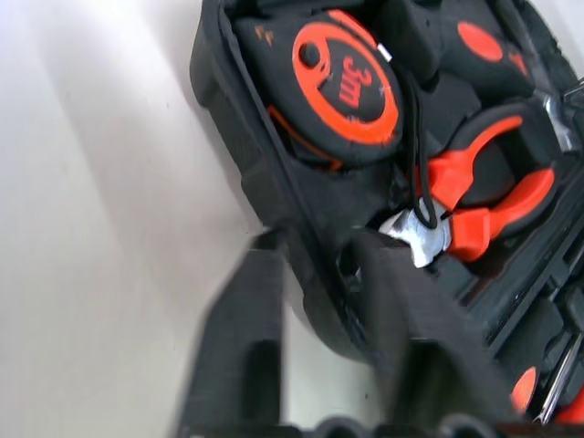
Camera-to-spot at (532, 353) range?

13.5 centimeters

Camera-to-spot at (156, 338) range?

10.4 centimeters

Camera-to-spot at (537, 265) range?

14.6 centimeters

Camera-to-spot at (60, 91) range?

10.8 centimeters

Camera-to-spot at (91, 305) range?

9.8 centimeters

